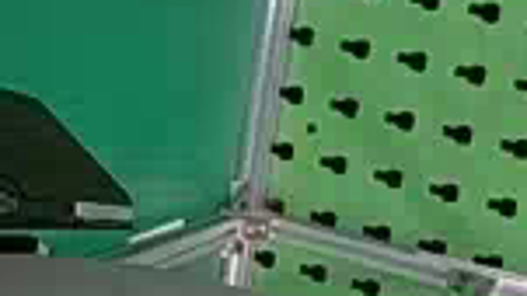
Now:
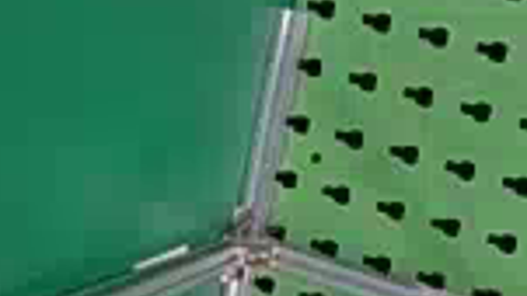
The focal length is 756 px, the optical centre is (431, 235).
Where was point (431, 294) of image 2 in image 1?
[432, 259]
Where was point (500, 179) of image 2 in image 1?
[498, 142]
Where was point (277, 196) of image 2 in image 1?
[274, 168]
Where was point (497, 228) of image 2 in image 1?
[497, 192]
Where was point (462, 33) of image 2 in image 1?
out of view
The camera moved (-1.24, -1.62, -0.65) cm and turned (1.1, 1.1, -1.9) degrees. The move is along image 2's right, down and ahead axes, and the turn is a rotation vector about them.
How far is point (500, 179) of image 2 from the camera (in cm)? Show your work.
Match in image 1: (498, 142)
Lens distortion: small
With the camera's turn undone = (498, 142) rotated by (-1.1, -1.1, 1.9) degrees = (486, 159)
Shift in y = 159 − 179 = -20 px
Pixels from centre = 159 − 235 = -76 px
Depth = (focal length × move down − pixels from centre × move ahead) / shift = (756 × (-1.62) − (-76) × (-0.65)) / (-20) = (-1224.72 − 49.4) / (-20) = -1274.12 / (-20) = 63.7 cm
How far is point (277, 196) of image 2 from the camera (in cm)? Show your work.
Match in image 1: (274, 168)
Lens distortion: small
With the camera's turn undone = (274, 168) rotated by (-1.1, -1.1, 1.9) degrees = (261, 177)
Shift in y = 177 − 196 = -19 px
Pixels from centre = 177 − 235 = -58 px
Depth = (focal length × move down − pixels from centre × move ahead) / shift = (756 × (-1.62) − (-58) × (-0.65)) / (-19) = (-1224.72 − 37.7) / (-19) = -1262.42 / (-19) = 66.4 cm
